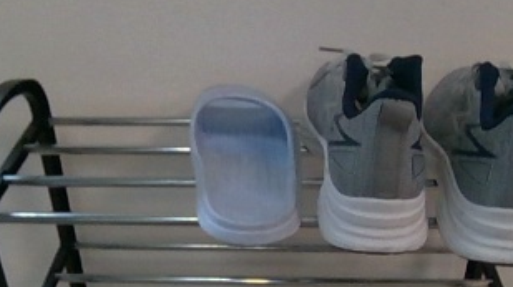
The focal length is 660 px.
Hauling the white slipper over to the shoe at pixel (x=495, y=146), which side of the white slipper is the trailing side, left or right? Left
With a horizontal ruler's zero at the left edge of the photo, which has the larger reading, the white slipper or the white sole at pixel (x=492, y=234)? The white sole
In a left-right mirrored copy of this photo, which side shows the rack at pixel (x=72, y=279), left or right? Right
